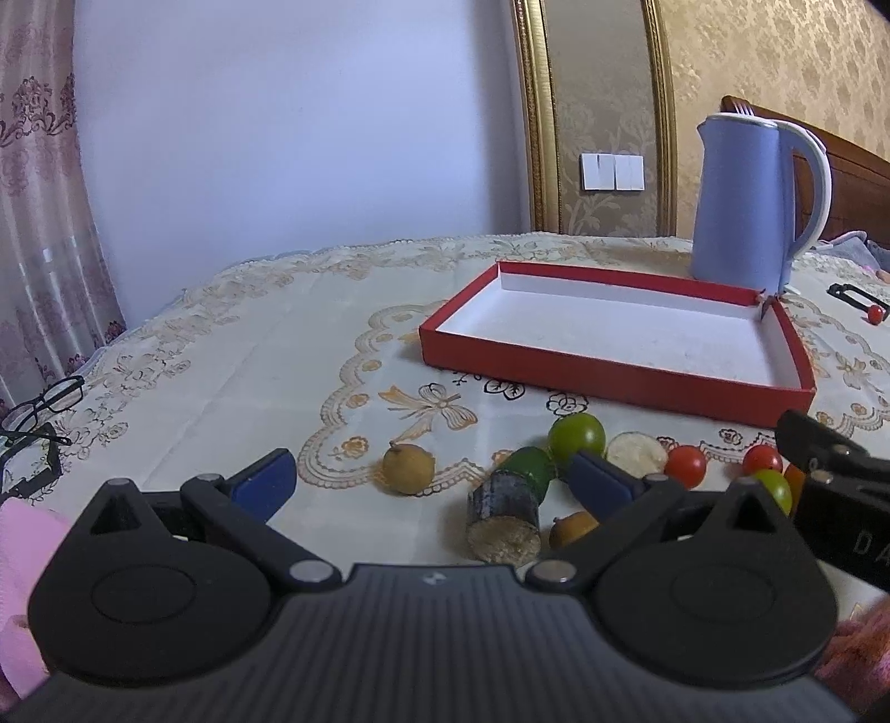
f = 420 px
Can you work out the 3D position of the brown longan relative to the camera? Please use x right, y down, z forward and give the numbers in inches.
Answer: -0.5, 2.5, 8.5
